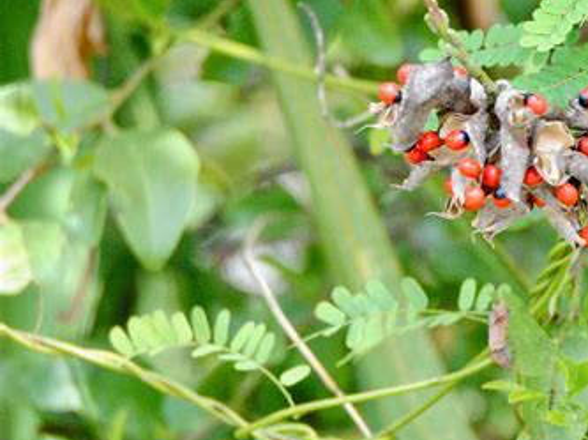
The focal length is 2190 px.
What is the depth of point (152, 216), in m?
0.778
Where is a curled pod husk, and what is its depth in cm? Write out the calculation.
Location: (512, 138)
Edges: (509, 83), (516, 202)
Size in pixels = √((516 − 509)² + (202 − 83)²) = 119 px
Actual size ≈ 2.9 cm
Distance from the camera = focal length × actual size ÷ size in pixels = 2190 × 2.9 ÷ 119 = 53.4 cm
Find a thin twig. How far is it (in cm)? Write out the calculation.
Location: (294, 331)
Edges: (244, 241), (364, 437)
Size in pixels = √((364 − 244)² + (437 − 241)²) = 230 px
Actual size ≈ 7.4 cm
Distance from the camera = focal length × actual size ÷ size in pixels = 2190 × 7.4 ÷ 230 = 70.5 cm
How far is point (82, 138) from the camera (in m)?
0.845
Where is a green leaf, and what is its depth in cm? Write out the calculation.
Location: (149, 189)
Edges: (142, 133), (159, 267)
Size in pixels = √((159 − 142)² + (267 − 133)²) = 135 px
Actual size ≈ 4.8 cm
Distance from the camera = focal length × actual size ÷ size in pixels = 2190 × 4.8 ÷ 135 = 77.9 cm
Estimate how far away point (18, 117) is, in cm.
81.7
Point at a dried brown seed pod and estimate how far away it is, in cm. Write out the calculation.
Location: (551, 149)
Edges: (550, 182), (553, 121)
Size in pixels = √((553 − 550)² + (182 − 121)²) = 61 px
Actual size ≈ 1.5 cm
Distance from the camera = focal length × actual size ÷ size in pixels = 2190 × 1.5 ÷ 61 = 53.9 cm
